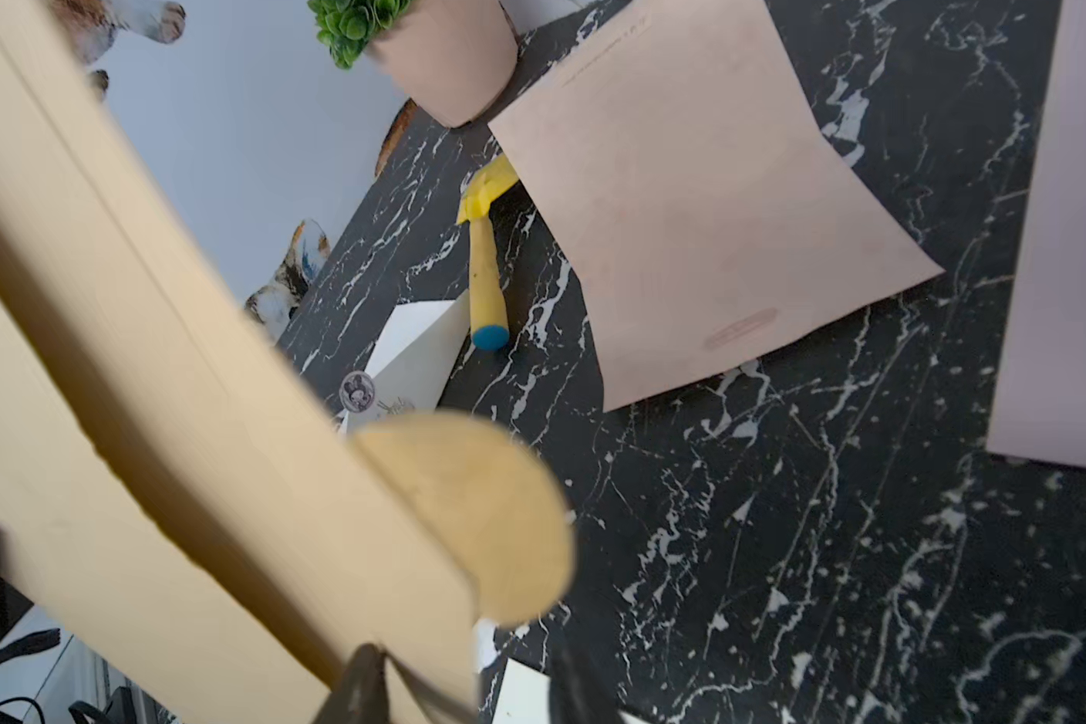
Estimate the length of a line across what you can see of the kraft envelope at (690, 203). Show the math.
Real size ≈ 17.3 cm
Edge pixels: (590, 36), (777, 347)
Size in pixels = sqrt((777 - 590)^2 + (347 - 36)^2) = 363 px
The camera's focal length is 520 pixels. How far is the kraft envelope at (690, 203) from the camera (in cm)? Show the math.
Depth = focal length * real size / size in pixels = 520 * 17.3 / 363 = 24.8 cm
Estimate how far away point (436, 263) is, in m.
0.463
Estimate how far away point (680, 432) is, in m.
0.241
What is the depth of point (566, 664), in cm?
8.4
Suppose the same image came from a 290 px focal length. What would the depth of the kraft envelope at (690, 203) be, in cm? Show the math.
Depth = focal length * real size / size in pixels = 290 * 17.3 / 363 = 13.8 cm
